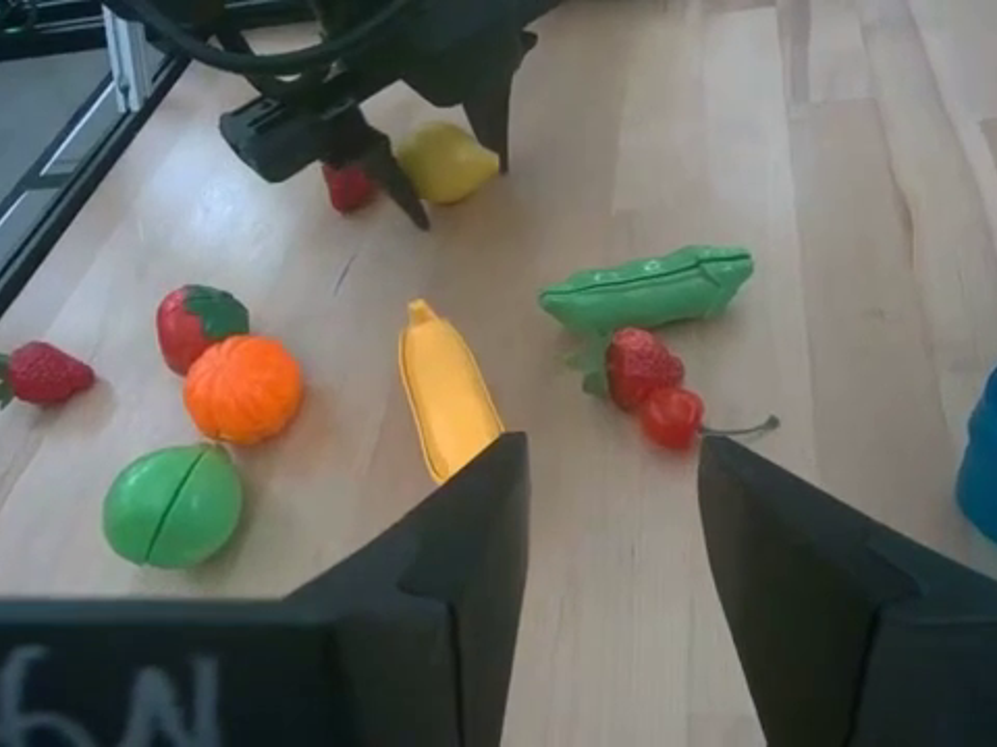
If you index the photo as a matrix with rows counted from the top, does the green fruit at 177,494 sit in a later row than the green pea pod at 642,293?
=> Yes
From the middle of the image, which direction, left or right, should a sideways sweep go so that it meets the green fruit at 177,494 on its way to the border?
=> Left
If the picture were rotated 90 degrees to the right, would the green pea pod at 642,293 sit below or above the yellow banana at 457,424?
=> Below
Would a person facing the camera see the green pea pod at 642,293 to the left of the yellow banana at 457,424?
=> Yes
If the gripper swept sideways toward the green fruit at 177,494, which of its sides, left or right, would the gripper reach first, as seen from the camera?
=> Right
